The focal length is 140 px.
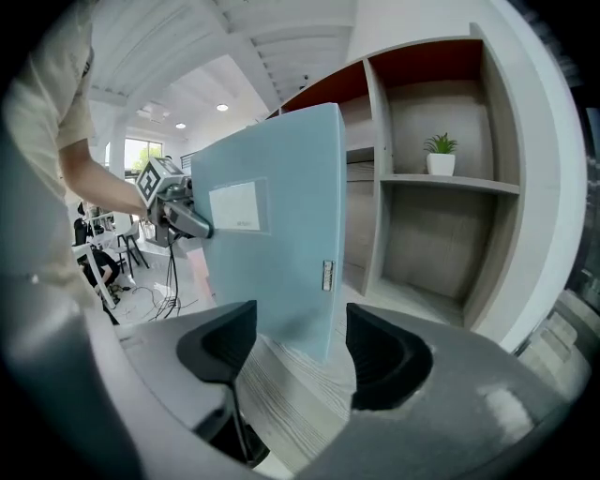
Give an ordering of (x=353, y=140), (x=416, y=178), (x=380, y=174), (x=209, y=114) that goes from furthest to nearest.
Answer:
(x=209, y=114) → (x=353, y=140) → (x=380, y=174) → (x=416, y=178)

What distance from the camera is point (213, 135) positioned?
3.718m

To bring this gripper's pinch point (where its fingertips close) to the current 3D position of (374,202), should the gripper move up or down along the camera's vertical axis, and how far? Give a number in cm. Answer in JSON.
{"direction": "up", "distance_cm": 11.8}

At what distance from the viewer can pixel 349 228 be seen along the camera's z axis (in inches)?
17.87

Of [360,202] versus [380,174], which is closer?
[380,174]

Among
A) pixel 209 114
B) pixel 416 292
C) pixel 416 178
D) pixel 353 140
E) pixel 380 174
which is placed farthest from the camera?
pixel 209 114

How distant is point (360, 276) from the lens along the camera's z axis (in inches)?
15.59

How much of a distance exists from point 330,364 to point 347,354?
0.106 ft

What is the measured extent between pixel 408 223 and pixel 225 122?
5387 millimetres

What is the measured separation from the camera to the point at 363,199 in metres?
0.394

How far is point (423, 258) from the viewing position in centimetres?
29.7

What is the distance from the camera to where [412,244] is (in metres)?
0.313

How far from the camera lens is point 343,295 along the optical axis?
32.2 centimetres

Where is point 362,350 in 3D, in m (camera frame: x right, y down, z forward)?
(0.037, 0.067, 0.066)

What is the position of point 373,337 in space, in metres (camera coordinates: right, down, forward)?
(0.038, 0.052, 0.058)

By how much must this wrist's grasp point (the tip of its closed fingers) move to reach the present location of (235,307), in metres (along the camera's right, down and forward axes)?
(-0.032, -0.008, -0.029)

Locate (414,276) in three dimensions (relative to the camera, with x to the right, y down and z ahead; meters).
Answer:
(0.319, 0.112, 0.319)

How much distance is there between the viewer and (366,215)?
15.71 inches

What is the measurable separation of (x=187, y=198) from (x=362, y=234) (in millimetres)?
457

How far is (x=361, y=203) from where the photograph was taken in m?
0.404

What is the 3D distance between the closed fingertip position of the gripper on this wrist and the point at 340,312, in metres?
0.221

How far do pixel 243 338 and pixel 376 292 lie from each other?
34.8 cm

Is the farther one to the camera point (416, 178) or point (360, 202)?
point (360, 202)

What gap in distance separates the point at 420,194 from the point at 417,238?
111mm

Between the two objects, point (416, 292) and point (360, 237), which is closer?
point (416, 292)

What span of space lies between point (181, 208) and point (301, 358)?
0.982ft

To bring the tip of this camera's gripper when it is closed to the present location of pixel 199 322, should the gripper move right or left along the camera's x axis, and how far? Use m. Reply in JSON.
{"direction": "left", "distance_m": 0.039}
